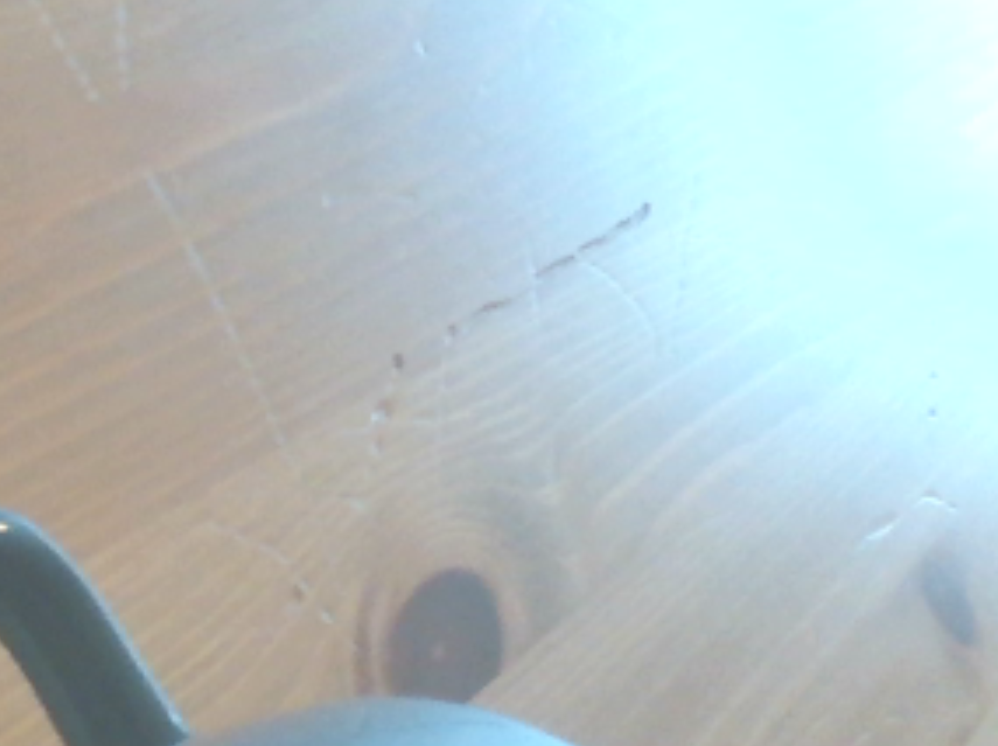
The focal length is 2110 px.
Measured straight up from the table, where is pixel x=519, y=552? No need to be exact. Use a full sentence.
Relative to the table, the height of pixel x=519, y=552 is 0cm.
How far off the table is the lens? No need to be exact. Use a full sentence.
The lens's height over the table is 14cm.
